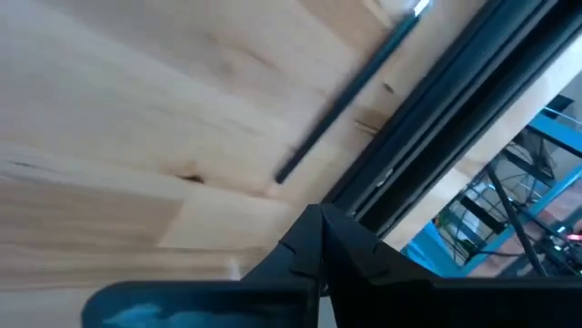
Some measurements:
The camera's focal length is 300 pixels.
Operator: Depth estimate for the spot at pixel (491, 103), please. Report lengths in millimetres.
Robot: 191 mm
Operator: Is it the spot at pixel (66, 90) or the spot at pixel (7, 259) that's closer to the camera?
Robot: The spot at pixel (66, 90)
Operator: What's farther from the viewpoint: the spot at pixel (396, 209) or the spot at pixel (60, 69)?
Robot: The spot at pixel (396, 209)
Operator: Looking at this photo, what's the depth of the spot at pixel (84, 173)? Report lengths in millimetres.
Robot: 112 mm
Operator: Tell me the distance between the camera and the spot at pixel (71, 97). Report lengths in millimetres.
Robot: 94 mm
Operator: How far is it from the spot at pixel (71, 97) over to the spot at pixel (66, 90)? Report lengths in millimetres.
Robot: 3 mm
